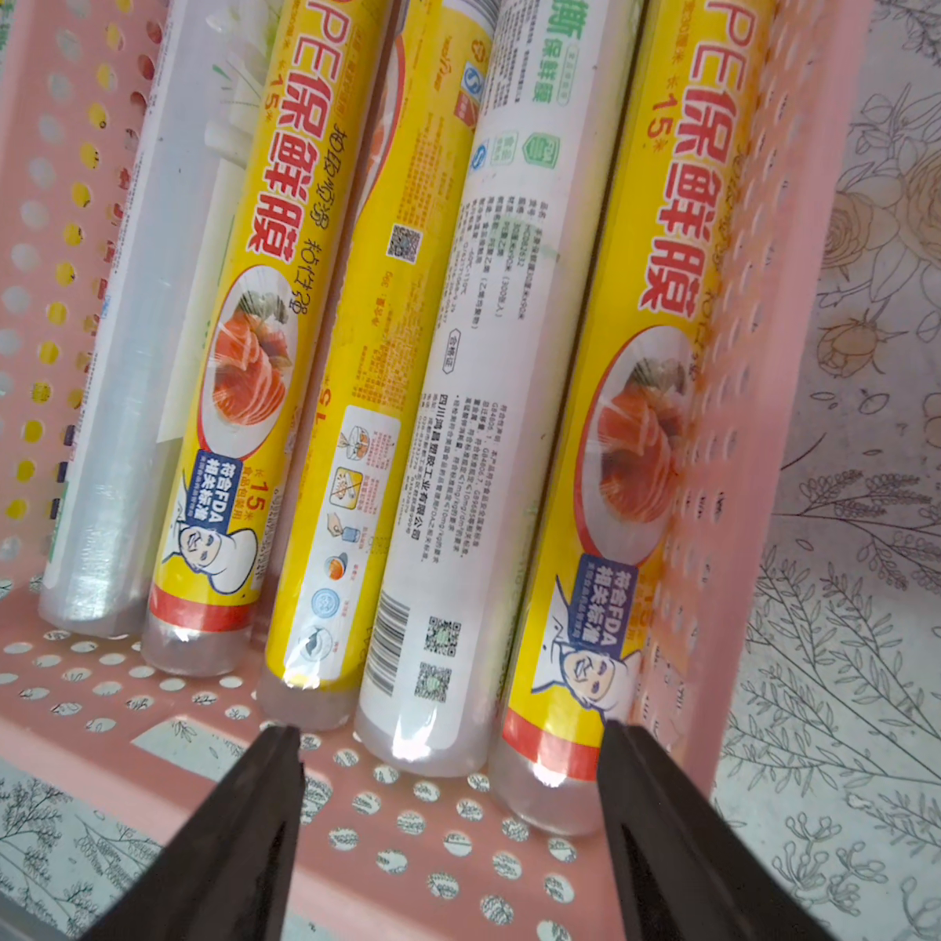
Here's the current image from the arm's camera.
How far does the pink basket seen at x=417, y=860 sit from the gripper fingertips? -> The pink basket seen at x=417, y=860 is 0.08 m away.
